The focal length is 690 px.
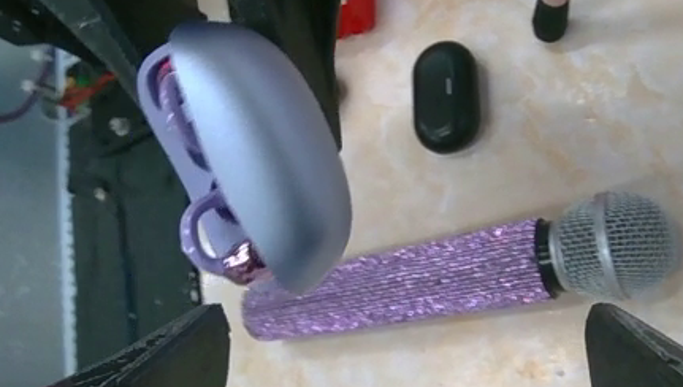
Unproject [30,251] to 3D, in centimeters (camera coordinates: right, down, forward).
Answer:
(-24.6, 4.7, 57.9)

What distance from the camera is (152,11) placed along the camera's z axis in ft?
0.608

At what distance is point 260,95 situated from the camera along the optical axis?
0.140 metres

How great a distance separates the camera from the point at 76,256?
1.793 ft

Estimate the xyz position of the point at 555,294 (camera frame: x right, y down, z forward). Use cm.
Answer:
(10.1, 4.8, 31.3)

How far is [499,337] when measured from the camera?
0.351 metres

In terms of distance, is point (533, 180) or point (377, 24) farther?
point (377, 24)

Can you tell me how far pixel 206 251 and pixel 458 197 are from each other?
0.238 metres

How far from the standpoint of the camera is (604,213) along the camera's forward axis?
0.289m

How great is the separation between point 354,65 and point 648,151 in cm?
19.9

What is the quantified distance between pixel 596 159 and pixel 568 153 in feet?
0.052

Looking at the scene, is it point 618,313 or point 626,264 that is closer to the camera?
point 618,313

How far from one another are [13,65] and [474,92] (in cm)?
46.6

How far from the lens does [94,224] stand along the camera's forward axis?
1.784ft

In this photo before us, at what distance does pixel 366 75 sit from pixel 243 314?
168 millimetres

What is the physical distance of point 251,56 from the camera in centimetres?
14.3

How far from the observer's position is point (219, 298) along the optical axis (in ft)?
1.520

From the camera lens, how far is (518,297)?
31.7 cm

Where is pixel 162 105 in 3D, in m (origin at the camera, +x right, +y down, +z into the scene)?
(-0.042, -0.021, 0.170)

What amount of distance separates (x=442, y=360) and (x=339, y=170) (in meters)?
0.245

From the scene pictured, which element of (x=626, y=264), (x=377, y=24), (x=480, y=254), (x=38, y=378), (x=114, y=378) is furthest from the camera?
(x=38, y=378)

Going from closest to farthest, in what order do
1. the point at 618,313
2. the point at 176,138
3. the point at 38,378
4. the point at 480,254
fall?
the point at 618,313
the point at 176,138
the point at 480,254
the point at 38,378

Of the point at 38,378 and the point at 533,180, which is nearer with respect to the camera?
the point at 533,180
